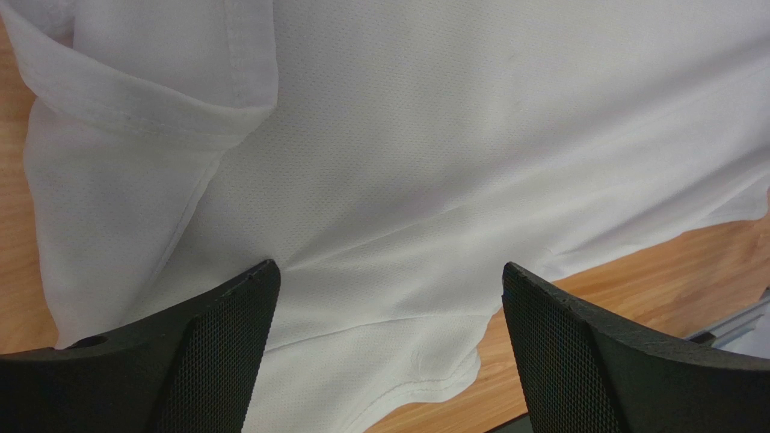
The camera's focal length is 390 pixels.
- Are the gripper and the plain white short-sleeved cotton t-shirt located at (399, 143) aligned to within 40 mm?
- Yes.
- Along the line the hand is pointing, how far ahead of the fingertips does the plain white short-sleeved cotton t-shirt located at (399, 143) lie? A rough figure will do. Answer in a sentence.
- The fingertips would draw level with the plain white short-sleeved cotton t-shirt located at (399, 143) after a forward move of 0.04 m.
